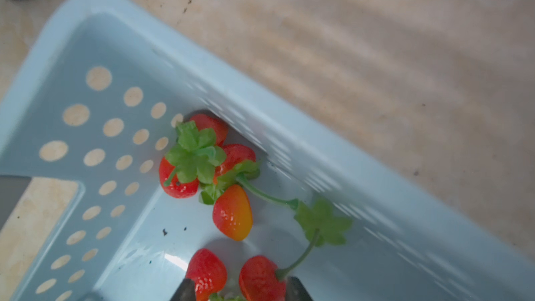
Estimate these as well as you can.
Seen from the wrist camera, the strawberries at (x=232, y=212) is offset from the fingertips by 0.2 in left.
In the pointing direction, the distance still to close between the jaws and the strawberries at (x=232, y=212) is 0.9 in.
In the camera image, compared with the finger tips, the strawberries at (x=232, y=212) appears higher.
